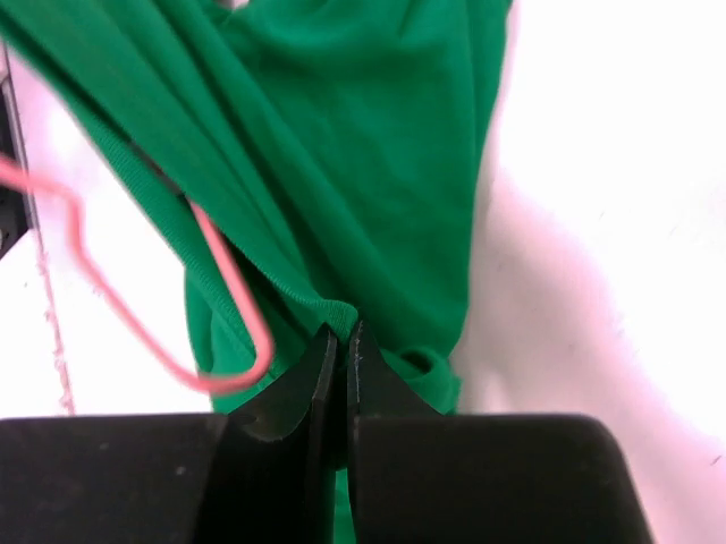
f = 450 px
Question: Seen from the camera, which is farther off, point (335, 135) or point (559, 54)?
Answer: Point (335, 135).

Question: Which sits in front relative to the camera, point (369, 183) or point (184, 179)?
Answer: Point (184, 179).

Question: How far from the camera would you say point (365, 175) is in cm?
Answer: About 22.8 cm.

